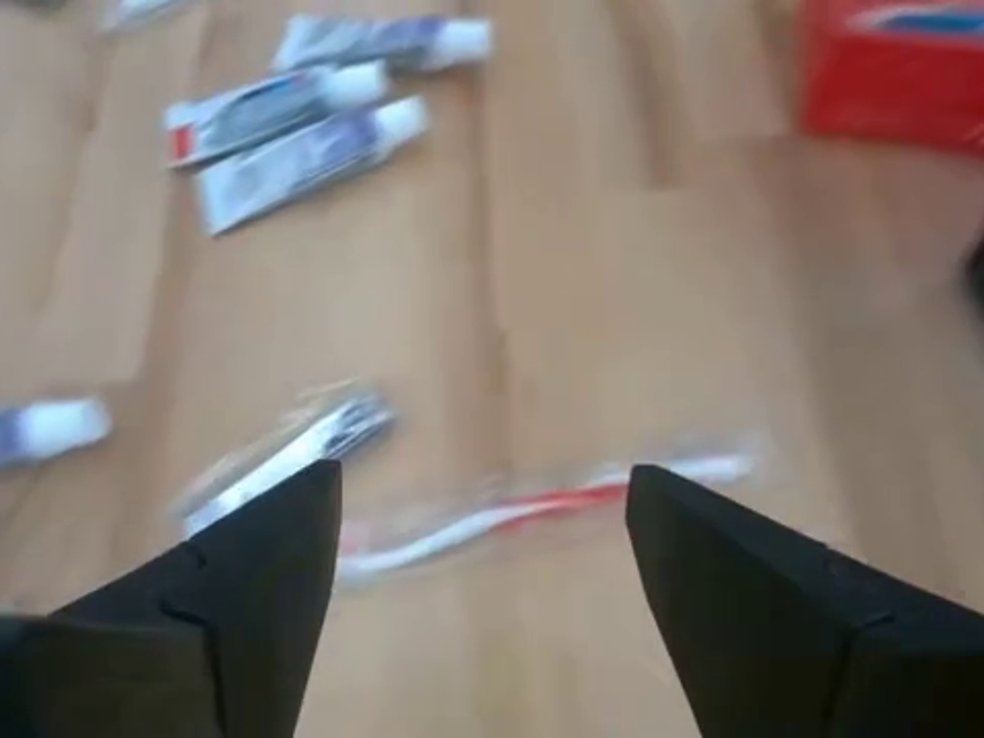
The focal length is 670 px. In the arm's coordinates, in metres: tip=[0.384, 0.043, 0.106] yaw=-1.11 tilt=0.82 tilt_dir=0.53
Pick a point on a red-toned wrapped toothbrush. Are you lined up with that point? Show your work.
Red-toned wrapped toothbrush: pixel (544, 511)
Where the gripper would land, going straight down: (496, 592)
Offset right in the image ≈ 0.017 m
Offset up in the image ≈ 0.026 m
Image right, in the arm's axes = (cos(yaw), sin(yaw)) = (cos(-1.11), sin(-1.11)) = (0.445, -0.896)
Image up, in the arm's axes = (-sin(yaw), cos(yaw)) = (0.896, 0.445)
Move = offset right × image right + offset up × image up = 0.017 × (0.445, -0.896) + 0.026 × (0.896, 0.445) = (0.031, -0.004) m
Target = tip + move = (0.384, 0.043) + (0.031, -0.004) = (0.415, 0.039) m
Length of the move = √(0.031² + (-0.004)²) = 0.031 m
Lined up (within 0.02 m)? 0.031 ≥ 0.02, so no
